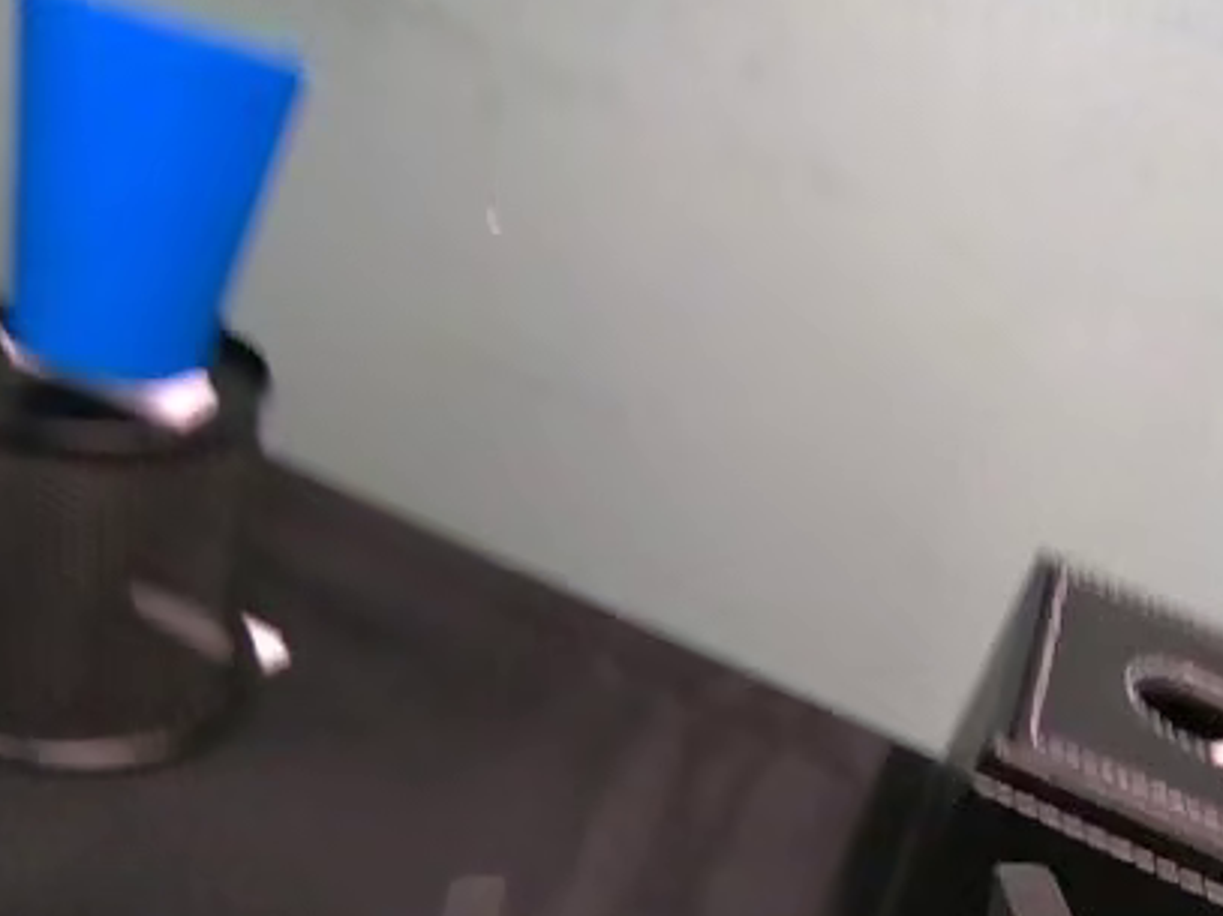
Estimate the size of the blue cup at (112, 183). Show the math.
Real span ≈ 8.4 cm
Endpoints: (55, 370), (164, 16)
Apparent span = sqrt((164 - 55)^2 + (370 - 16)^2) = 370 px
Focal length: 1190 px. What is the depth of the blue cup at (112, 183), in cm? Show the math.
Depth = focal length * real span / apparent span = 1190 * 8.4 / 370 = 27.0 cm
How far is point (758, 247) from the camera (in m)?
0.690
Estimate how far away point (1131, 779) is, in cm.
27.4
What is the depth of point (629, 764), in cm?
37.3
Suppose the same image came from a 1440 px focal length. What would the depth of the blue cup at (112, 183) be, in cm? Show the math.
Depth = focal length * real span / apparent span = 1440 * 8.4 / 370 = 32.7 cm
